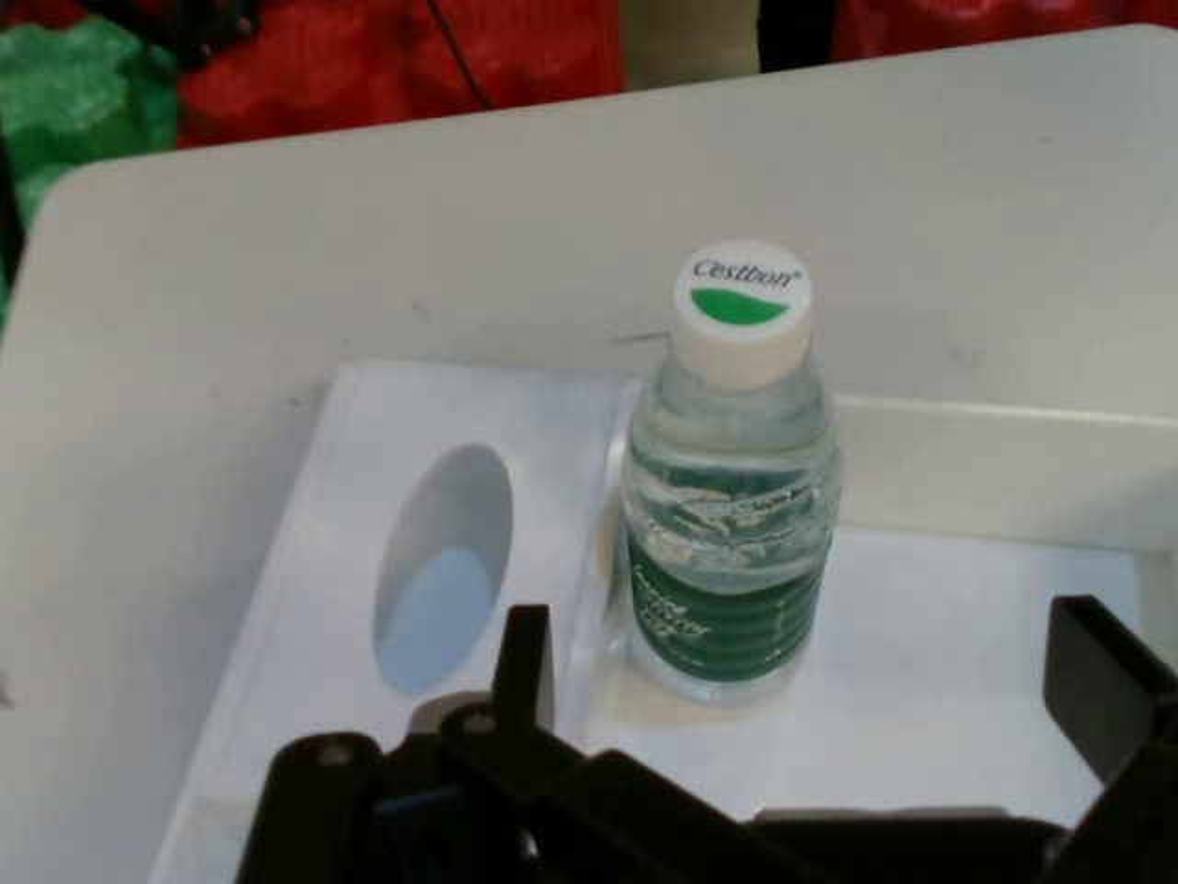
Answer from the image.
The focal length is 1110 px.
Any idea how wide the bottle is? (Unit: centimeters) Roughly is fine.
Something like 6 centimeters.
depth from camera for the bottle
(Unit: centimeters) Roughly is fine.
Depth: 27 centimeters.
